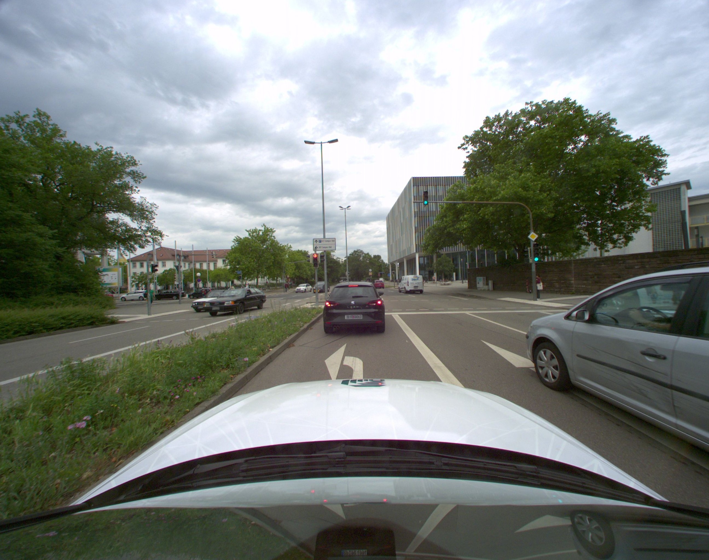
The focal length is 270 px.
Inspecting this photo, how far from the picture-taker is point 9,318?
9.57 m

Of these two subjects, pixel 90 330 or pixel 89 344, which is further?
pixel 90 330

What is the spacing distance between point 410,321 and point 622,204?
2232cm

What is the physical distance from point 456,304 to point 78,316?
59.6 ft

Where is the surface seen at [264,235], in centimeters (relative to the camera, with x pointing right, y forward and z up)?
(-1767, 4955, 790)

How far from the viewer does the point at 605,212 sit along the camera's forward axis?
22.6 meters

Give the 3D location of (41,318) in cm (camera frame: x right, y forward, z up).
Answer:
(-1233, 1029, -155)

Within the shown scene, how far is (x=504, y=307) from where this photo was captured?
515 inches

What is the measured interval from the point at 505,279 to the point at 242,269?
39003 millimetres

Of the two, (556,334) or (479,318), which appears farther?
(479,318)

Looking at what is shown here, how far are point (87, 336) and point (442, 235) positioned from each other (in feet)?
83.9

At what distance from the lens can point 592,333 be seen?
292 centimetres

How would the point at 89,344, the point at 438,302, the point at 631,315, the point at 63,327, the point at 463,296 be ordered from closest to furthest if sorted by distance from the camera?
the point at 631,315
the point at 89,344
the point at 63,327
the point at 438,302
the point at 463,296

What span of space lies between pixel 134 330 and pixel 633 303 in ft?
45.1

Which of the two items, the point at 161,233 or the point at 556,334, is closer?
the point at 556,334

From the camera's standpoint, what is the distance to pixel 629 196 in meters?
19.1

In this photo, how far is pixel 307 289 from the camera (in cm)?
4486

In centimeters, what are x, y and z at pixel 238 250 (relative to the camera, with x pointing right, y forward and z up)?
(-2150, 4709, 497)

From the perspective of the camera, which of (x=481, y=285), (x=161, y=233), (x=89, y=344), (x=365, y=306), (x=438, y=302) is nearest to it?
(x=365, y=306)

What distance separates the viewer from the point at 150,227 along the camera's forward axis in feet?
95.2

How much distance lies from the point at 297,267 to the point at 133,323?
215 feet

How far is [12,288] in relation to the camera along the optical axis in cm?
1536

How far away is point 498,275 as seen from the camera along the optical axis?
25.1 metres
